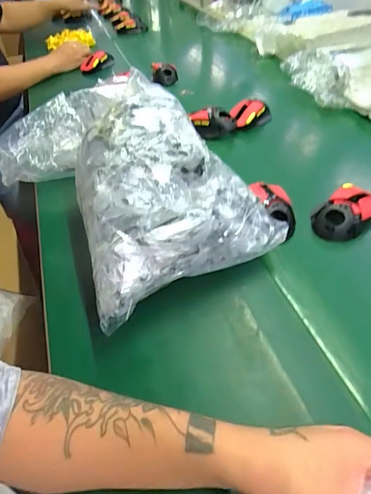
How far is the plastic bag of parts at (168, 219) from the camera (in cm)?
51.9
